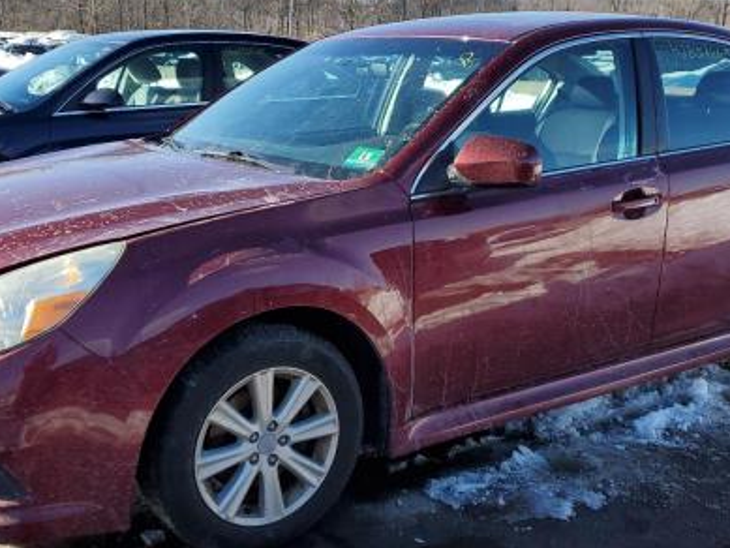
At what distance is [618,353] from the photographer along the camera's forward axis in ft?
12.4

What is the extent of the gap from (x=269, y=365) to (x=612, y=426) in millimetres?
1819

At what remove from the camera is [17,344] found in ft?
8.13

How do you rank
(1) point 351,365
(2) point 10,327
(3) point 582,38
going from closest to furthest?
(2) point 10,327 → (1) point 351,365 → (3) point 582,38

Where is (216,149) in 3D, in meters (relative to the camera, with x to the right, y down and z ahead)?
(-0.58, -0.49, 3.73)

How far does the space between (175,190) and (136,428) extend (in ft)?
2.75

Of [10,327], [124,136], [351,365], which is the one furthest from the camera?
[124,136]

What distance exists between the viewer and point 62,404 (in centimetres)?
251

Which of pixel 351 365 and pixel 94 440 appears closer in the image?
pixel 94 440

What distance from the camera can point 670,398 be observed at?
4.33 m

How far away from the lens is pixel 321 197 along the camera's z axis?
302 centimetres

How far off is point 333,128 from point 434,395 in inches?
42.2

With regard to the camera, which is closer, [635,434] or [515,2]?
[635,434]

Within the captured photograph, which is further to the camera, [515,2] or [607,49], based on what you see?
[515,2]

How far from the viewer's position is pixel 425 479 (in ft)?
11.5

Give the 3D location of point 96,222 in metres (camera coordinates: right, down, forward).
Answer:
(-0.79, -0.15, 2.79)

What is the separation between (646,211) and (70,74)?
4.27 m

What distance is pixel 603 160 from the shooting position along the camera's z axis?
3660 mm

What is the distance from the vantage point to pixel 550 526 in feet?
10.6

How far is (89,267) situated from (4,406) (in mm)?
426

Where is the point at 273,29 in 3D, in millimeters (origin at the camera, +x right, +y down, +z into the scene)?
(-4799, -12766, 49740)

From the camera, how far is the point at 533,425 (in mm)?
3984

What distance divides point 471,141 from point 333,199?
52 centimetres
